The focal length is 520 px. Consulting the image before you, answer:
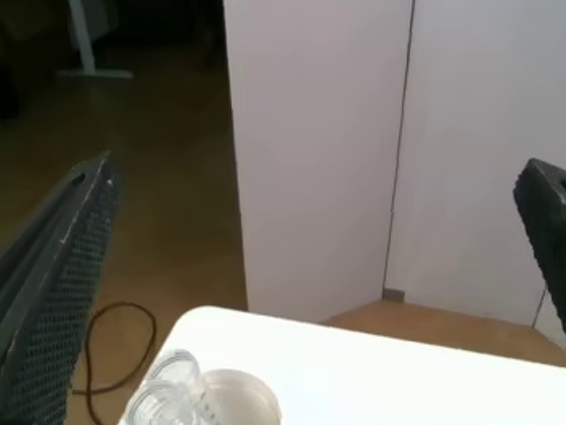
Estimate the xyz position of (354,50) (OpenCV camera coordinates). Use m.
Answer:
(0.144, -0.326, 1.038)

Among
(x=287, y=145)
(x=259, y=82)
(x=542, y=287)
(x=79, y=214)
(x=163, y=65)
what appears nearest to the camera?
(x=79, y=214)

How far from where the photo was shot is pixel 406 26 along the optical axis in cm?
106.0

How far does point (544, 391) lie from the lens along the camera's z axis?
1.370 feet

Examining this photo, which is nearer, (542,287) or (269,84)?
(269,84)

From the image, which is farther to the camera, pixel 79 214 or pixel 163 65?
pixel 163 65

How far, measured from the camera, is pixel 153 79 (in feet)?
10.234

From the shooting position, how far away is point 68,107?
2827mm

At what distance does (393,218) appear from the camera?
1351 millimetres

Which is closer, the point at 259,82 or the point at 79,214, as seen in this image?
the point at 79,214

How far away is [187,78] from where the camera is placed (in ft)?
10.155

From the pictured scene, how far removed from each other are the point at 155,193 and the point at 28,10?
5.389ft

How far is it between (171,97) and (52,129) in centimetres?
65.5

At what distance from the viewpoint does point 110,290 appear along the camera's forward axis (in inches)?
64.55

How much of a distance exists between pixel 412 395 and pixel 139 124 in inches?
95.38

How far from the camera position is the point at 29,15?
9.531ft

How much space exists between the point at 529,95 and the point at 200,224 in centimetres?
119.8

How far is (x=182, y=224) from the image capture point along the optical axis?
6.270ft

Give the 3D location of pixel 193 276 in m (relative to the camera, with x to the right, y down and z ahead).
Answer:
(-0.288, 0.203, 1.677)

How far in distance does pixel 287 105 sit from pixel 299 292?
1.698 ft

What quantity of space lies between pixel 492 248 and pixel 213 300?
2.629 feet

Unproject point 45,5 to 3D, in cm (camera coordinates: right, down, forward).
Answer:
(-141.0, -122.9, 299.2)

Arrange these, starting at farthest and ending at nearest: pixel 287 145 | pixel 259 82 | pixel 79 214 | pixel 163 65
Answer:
1. pixel 163 65
2. pixel 287 145
3. pixel 259 82
4. pixel 79 214
